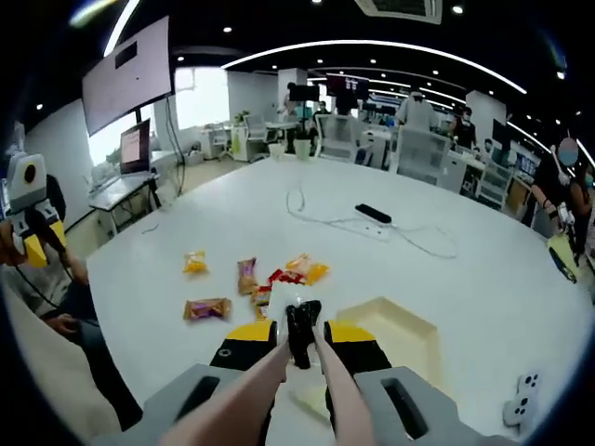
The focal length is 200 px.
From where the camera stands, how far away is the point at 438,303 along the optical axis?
0.943ft

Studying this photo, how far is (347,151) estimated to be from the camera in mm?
1923

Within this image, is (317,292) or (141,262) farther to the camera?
(141,262)

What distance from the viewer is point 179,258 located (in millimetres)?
388

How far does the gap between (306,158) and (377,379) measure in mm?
1007

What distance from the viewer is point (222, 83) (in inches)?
153.00

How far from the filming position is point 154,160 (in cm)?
155.6

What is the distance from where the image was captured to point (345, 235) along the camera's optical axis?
1.531 feet

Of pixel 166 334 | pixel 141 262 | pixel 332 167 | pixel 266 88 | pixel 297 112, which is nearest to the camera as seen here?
pixel 166 334

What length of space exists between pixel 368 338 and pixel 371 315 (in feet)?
0.750

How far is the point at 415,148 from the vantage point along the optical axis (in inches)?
51.84

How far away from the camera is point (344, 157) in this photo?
1966 millimetres

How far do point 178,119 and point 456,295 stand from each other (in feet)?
17.342

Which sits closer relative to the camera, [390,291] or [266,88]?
[390,291]

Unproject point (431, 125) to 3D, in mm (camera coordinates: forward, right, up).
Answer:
(1629, 1478, 1185)

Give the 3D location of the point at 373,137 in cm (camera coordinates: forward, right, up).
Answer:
(227.2, 95.3, 122.3)

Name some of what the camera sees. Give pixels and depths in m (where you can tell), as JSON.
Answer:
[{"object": "white cable", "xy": [418, 242]}, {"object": "cream hexagonal container", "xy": [395, 325], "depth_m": 0.257}, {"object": "black remote", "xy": [376, 214], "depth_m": 0.528}]

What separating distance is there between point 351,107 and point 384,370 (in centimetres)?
229.8
